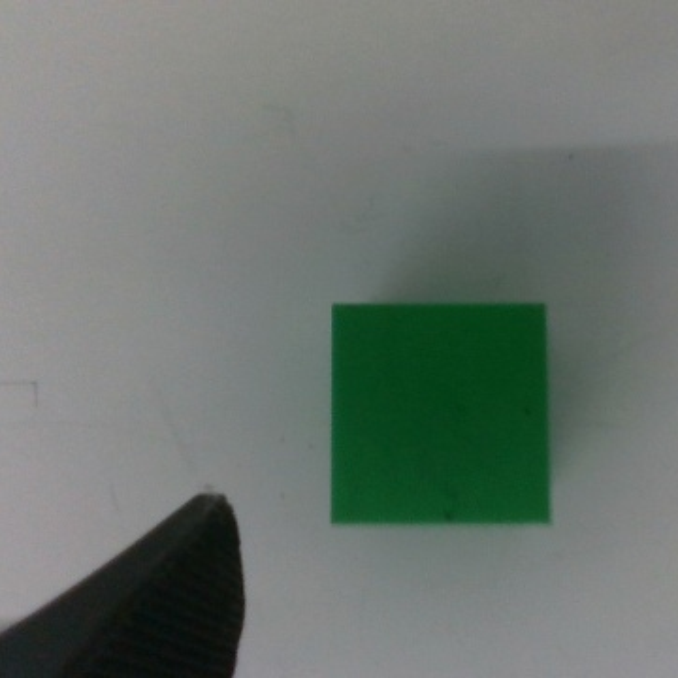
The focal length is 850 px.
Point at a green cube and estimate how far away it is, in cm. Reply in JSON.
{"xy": [439, 364], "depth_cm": 18.9}
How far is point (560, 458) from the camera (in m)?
0.235
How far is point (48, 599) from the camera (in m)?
0.231
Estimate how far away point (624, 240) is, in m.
0.241
